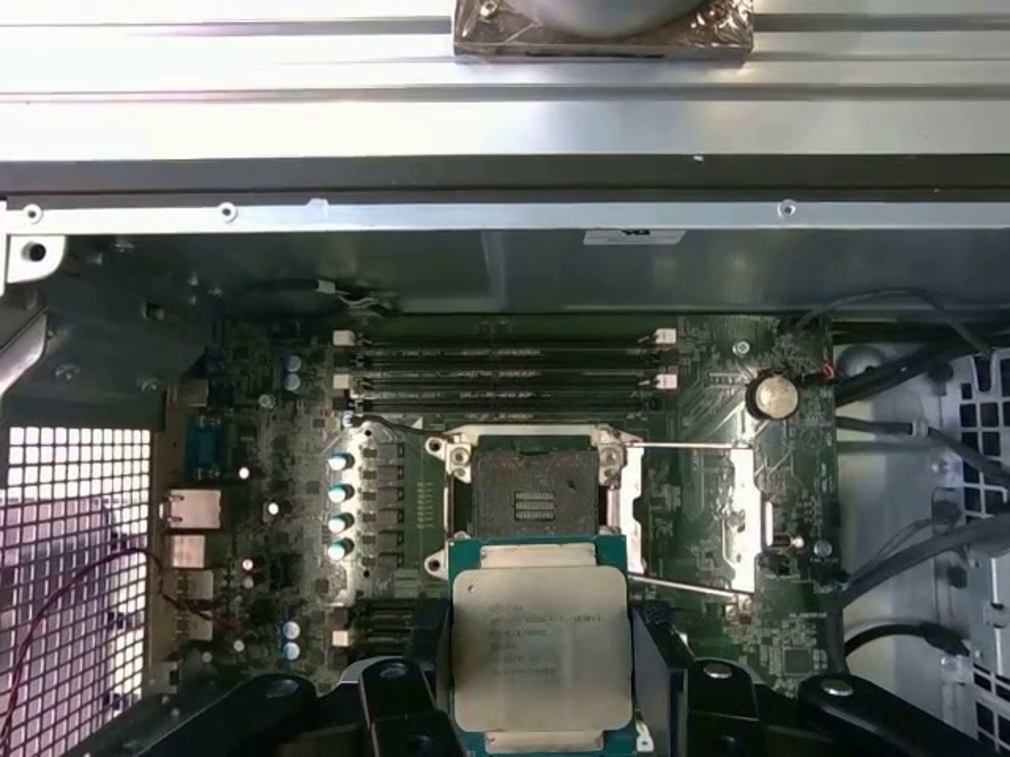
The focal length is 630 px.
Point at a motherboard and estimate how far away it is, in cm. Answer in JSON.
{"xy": [355, 445], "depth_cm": 29.8}
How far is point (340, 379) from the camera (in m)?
0.28
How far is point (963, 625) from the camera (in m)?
0.29
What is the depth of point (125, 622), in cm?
24.5
